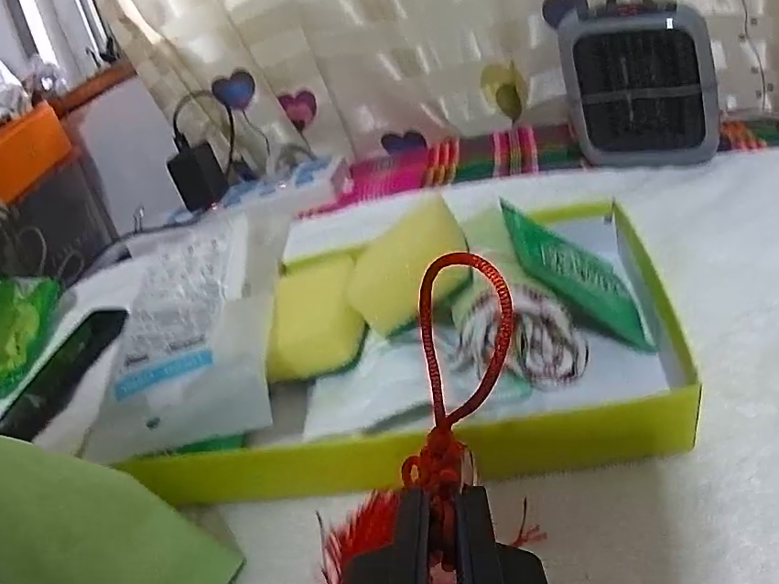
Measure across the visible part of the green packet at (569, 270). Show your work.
Real size: about 8.3 cm
Endpoints: (505, 219), (644, 330)
Size in the image = sqrt((644 - 505)^2 + (330 - 219)^2) = 178 px
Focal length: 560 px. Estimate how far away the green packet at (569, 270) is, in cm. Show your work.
Depth = focal length * real size / size in the image = 560 * 8.3 / 178 = 26.1 cm
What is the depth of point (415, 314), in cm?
23.5
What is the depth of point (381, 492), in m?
0.216
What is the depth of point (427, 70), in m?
0.508
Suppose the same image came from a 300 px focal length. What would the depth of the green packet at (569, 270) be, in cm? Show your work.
Depth = focal length * real size / size in the image = 300 * 8.3 / 178 = 14.0 cm
